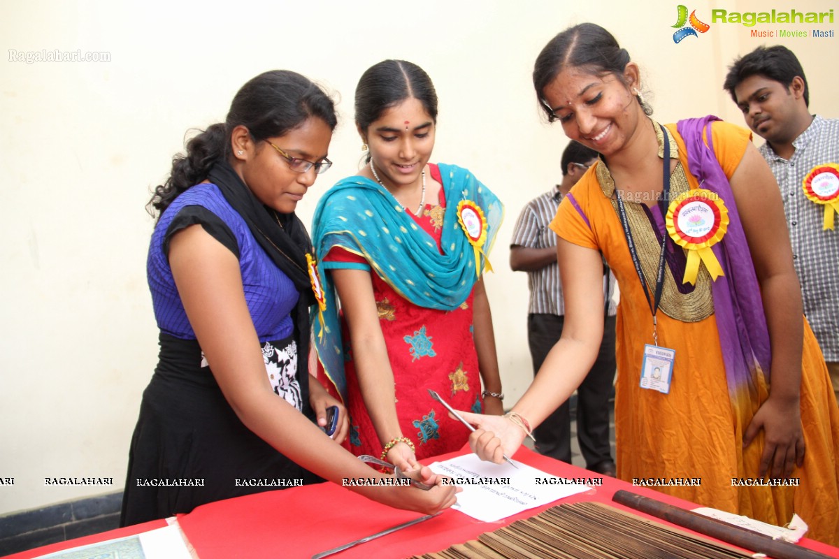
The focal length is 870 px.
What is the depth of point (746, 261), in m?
1.520
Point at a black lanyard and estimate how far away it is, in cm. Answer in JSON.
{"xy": [663, 240], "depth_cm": 157.8}
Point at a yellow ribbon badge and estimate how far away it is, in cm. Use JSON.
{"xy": [698, 230], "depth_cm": 152.3}
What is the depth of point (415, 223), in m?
1.783
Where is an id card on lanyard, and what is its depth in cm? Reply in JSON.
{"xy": [653, 351], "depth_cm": 158.1}
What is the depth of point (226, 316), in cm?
136.8
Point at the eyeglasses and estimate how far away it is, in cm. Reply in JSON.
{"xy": [303, 163], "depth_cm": 156.1}
